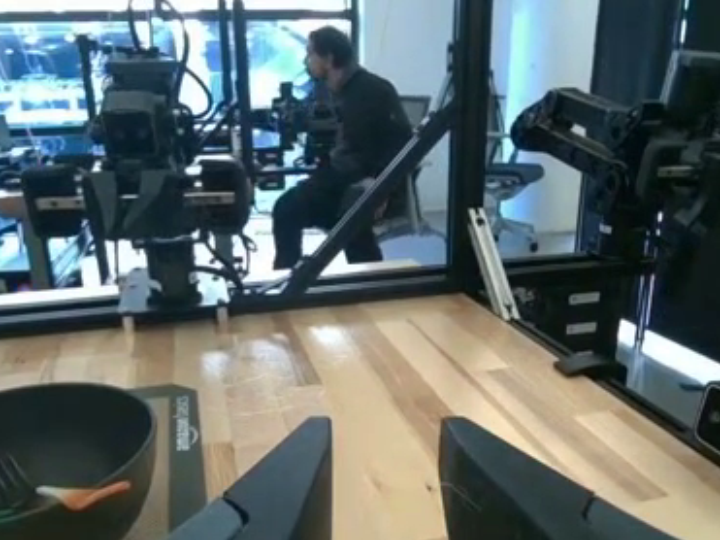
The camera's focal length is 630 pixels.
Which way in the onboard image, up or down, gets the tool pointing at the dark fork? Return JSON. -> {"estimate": "down"}
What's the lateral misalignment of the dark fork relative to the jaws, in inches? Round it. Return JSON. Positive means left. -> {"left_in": 8}
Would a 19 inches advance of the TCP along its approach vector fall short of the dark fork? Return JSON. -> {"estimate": false}
